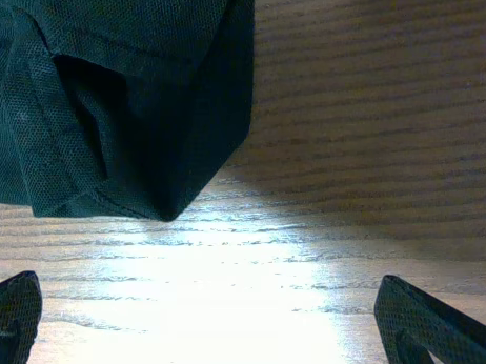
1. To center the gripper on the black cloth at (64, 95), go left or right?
Left.
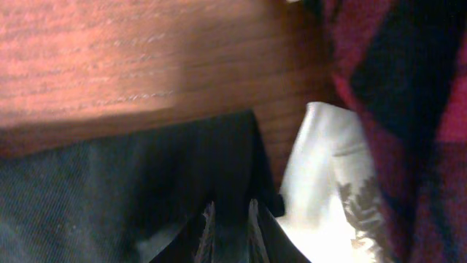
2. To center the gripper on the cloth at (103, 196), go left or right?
Left.
